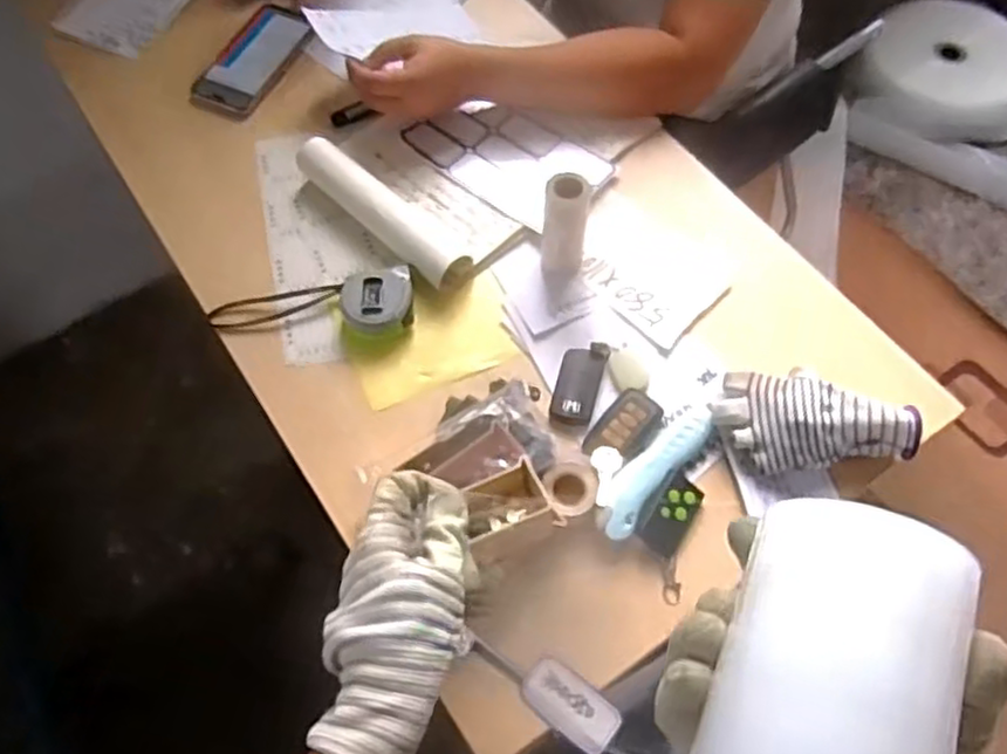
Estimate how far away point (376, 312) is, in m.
0.719
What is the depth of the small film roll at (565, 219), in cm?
72.2
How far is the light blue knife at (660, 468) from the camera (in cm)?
66.0
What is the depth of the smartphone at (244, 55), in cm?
89.7
